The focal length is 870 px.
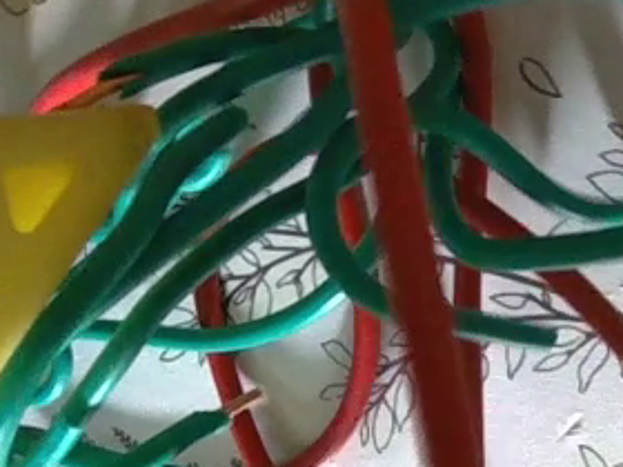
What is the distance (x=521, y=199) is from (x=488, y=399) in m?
0.025

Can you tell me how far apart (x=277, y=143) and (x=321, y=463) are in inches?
2.00

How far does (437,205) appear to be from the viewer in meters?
0.090

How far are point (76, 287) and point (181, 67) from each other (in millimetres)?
32

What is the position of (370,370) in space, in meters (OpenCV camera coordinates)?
(0.007, 0.017, 0.107)

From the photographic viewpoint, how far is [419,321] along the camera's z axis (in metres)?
0.051

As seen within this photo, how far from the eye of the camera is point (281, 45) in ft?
0.290

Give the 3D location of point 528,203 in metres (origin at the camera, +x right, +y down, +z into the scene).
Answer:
(0.024, -0.003, 0.096)

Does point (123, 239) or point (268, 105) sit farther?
point (268, 105)

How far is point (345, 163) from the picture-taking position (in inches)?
3.20

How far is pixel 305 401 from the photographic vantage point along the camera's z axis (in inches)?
4.45

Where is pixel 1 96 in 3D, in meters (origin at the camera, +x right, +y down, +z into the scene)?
(-0.041, -0.018, 0.124)

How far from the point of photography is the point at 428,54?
0.317 ft

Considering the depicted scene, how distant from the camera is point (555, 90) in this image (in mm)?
93

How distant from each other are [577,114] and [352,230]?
0.095 ft

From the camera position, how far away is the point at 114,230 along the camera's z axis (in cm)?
8.1

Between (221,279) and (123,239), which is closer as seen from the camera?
(123,239)

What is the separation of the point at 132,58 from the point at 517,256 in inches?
1.91

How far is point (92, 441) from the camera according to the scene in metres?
0.129
